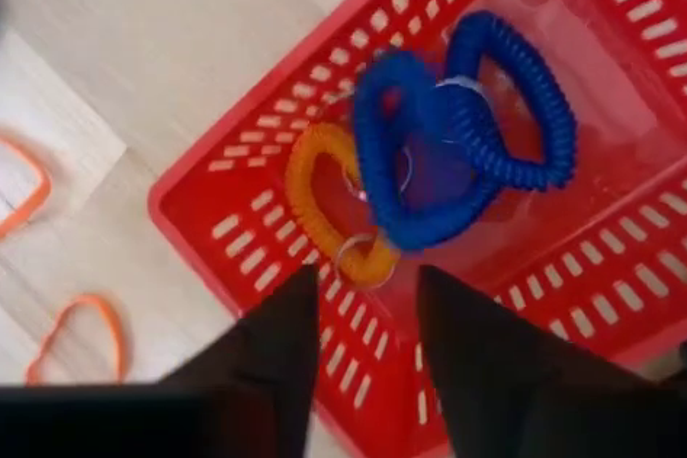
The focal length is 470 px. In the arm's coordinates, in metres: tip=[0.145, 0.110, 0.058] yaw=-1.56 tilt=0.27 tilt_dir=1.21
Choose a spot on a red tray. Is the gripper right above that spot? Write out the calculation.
Red tray: at (629, 258)
Where the gripper would land: (399, 221)
Gap right in the picture ≈ 0.069 m
Gap up in the picture ≈ -0.005 m
Picture right, in the arm's axes = (cos(yaw), sin(yaw)) = (cos(-1.56), sin(-1.56)) = (0.011, -1.000)
Picture up, in the arm's axes = (-sin(yaw), cos(yaw)) = (1.000, 0.011)
Move = gap right × picture right + gap up × picture up = 0.069 × (0.011, -1.000) + (-0.005) × (1.000, 0.011) = (-0.004, -0.069) m
New position = tip + move = (0.145, 0.110) + (-0.004, -0.069) = (0.141, 0.041) m
Length of the move = √((-0.004)² + (-0.069)²) = 0.069 m
Lined up (within 0.02 m)? 0.069 ≥ 0.02, so no
